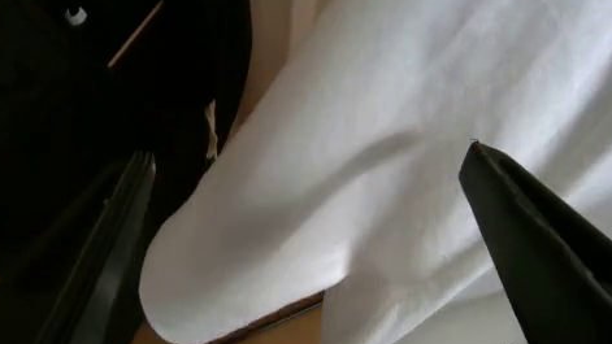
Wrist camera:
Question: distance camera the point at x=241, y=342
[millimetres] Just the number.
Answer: 1119

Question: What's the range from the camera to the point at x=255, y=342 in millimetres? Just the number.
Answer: 1130

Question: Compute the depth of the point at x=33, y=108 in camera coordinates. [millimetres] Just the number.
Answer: 282

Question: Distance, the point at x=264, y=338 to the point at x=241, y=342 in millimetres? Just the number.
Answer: 64

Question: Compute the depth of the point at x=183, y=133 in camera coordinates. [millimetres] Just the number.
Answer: 418

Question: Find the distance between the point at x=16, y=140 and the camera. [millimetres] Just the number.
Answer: 282

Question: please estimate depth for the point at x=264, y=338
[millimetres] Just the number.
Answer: 1128

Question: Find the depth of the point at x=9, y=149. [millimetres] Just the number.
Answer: 282

